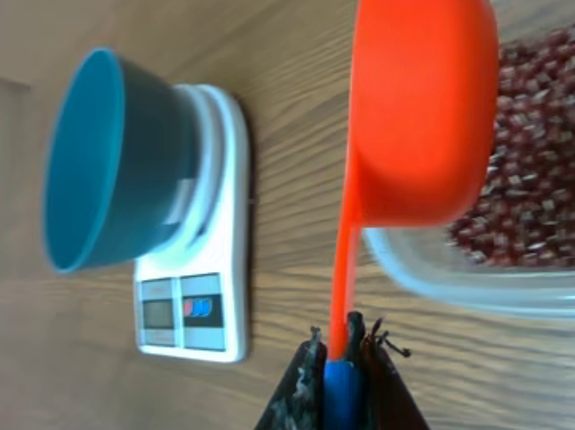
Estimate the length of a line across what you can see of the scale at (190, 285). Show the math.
Physical size: about 21.2 cm
Opposite edges: (190, 358), (194, 84)
Size in the image = sqrt((194 - 190)^2 + (358 - 84)^2) = 274 px
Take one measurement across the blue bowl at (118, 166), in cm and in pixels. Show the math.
Physical size: about 13.8 cm
Opposite edges: (93, 266), (142, 70)
Size in the image = sqrt((142 - 93)^2 + (266 - 70)^2) = 202 px
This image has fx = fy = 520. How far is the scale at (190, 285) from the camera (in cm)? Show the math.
Depth = focal length * physical size / size in the image = 520 * 21.2 / 274 = 40.2 cm
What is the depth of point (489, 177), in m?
0.211
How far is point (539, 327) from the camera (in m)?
0.223
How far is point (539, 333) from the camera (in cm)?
22.2
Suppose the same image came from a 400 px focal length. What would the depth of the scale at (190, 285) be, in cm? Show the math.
Depth = focal length * physical size / size in the image = 400 * 21.2 / 274 = 30.9 cm
